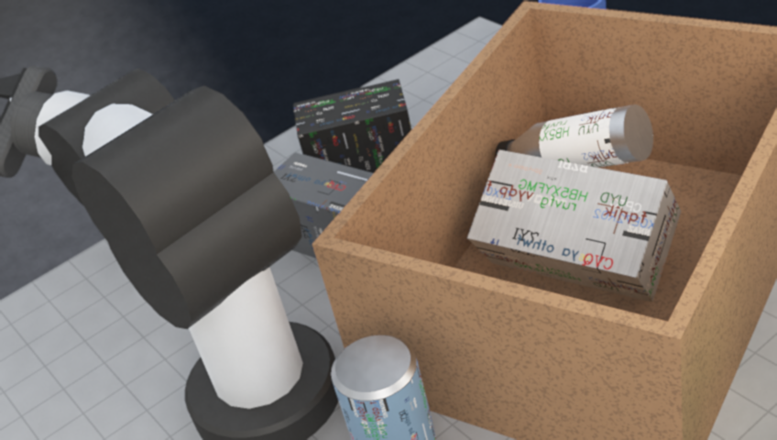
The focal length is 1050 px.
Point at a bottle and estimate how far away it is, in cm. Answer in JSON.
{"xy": [589, 138], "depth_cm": 95.9}
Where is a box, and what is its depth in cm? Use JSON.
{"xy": [576, 224], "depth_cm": 93.4}
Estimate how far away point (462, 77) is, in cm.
99.2
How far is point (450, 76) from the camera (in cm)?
132.2
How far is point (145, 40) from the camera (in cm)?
338.0
